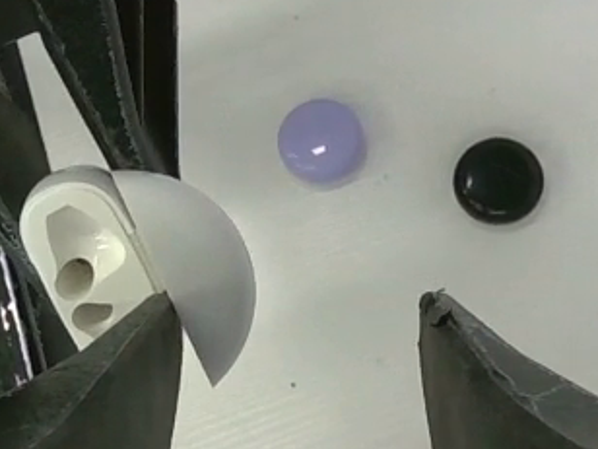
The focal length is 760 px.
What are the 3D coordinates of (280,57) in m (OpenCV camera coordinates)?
(-0.011, -0.102, 0.464)

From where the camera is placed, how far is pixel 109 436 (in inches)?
3.69

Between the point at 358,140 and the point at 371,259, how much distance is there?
6.8 centimetres

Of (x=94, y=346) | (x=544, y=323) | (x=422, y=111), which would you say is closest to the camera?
(x=94, y=346)

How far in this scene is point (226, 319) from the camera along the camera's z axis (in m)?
0.15

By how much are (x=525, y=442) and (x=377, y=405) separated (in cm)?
34.2

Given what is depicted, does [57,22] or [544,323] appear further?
[544,323]

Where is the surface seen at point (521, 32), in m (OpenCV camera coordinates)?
(0.132, -0.114, 0.447)

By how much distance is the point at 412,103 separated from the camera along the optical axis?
1.465 feet

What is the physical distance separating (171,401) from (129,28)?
0.276 feet

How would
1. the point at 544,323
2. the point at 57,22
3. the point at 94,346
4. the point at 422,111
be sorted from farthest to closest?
1. the point at 422,111
2. the point at 544,323
3. the point at 57,22
4. the point at 94,346

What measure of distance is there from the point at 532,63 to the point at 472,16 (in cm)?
4.6

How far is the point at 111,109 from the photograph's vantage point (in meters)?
0.15

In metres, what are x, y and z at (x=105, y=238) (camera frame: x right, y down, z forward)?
(-0.040, 0.003, 0.157)

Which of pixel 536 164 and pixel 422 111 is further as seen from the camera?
pixel 422 111

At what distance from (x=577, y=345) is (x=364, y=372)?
0.381 feet

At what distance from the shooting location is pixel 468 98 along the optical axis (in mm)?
443

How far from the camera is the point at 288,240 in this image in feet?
1.44

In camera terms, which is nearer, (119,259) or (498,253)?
(119,259)

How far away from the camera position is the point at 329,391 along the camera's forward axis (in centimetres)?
41.8

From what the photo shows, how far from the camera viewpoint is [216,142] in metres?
0.46

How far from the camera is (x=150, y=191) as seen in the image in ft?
0.50

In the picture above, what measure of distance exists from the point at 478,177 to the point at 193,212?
285mm
